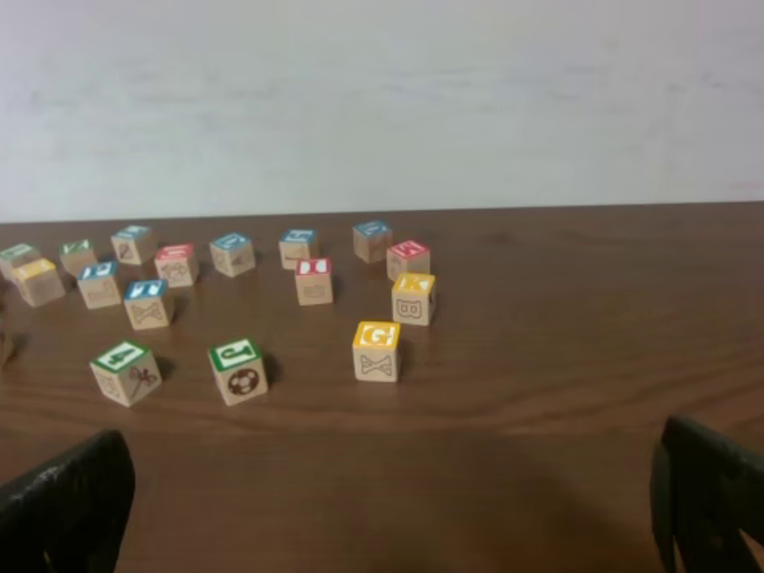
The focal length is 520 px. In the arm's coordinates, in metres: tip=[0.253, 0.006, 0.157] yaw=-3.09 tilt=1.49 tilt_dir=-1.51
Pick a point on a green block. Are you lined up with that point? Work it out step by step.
Green block: pixel (126, 352)
Where the gripper would land if lowered straight down: below the image
Error right in the image ≈ -0.189 m
Error up in the image ≈ 0.221 m
Image right, in the arm's axes = (cos(yaw), sin(yaw)) = (cos(-3.09), sin(-3.09)) = (-0.999, -0.052)
Image up, in the arm's axes = (-sin(yaw), cos(yaw)) = (0.052, -0.999)
Move = error right × image right + error up × image up = -0.189 × (-0.999, -0.052) + 0.221 × (0.052, -0.999) = (0.200, -0.211) m
Goal = tip + move = (0.253, 0.006) + (0.200, -0.211) = (0.453, -0.205) m
Distance to move = √(0.200² + (-0.211)²) = 0.291 m
Lined up (within 0.02 m)? 0.291 ≥ 0.02, so no
